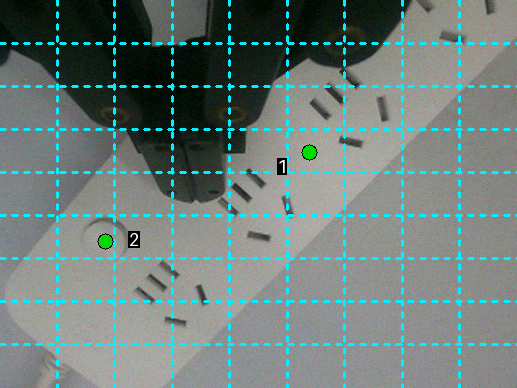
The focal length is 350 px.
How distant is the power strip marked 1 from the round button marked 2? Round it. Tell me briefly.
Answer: distance from the round button marked 2 to the power strip marked 1 is roughly 7cm
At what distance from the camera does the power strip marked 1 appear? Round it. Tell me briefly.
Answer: The power strip marked 1 sits 11cm from the camera.
